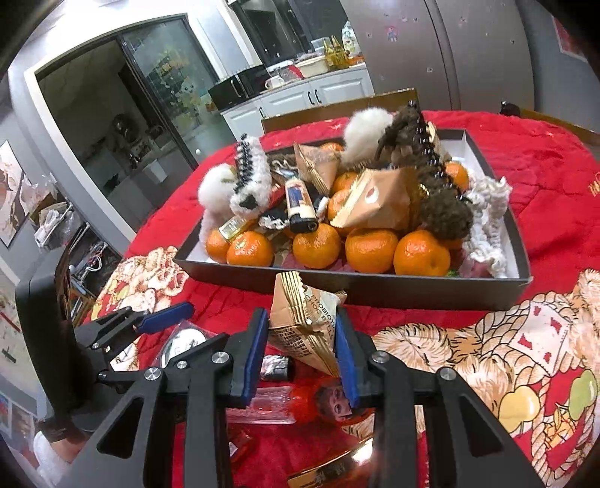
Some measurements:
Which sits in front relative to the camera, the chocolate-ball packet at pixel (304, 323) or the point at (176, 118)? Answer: The chocolate-ball packet at pixel (304, 323)
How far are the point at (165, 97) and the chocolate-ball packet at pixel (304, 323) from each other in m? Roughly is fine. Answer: Around 2.02 metres
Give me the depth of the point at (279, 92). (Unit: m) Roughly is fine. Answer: Around 1.40 metres
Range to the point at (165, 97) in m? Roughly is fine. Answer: Around 1.27 metres
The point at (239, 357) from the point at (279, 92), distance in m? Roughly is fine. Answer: Around 1.82 metres
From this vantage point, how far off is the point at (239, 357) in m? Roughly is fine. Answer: Around 0.08 metres
